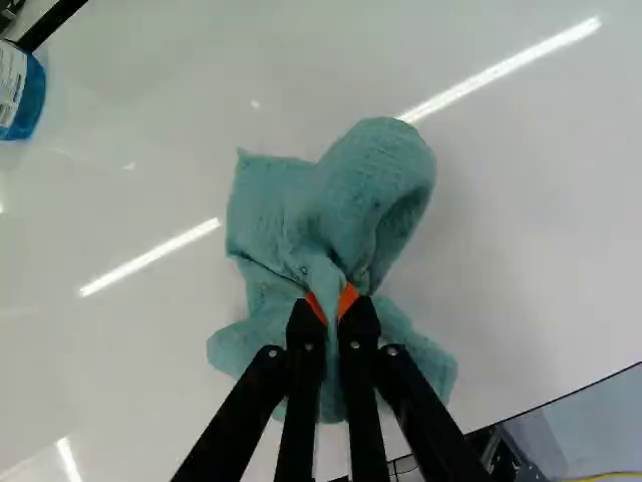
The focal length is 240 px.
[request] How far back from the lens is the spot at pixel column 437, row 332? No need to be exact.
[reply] Around 0.20 meters.
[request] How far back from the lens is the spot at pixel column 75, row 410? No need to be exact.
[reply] Around 0.26 meters.
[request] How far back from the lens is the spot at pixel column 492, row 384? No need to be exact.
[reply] Around 0.19 meters.
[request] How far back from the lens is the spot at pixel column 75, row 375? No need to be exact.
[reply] Around 0.26 meters.
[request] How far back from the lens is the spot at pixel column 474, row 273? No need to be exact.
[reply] Around 0.19 meters.
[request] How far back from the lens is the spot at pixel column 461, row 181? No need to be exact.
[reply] Around 0.20 meters.
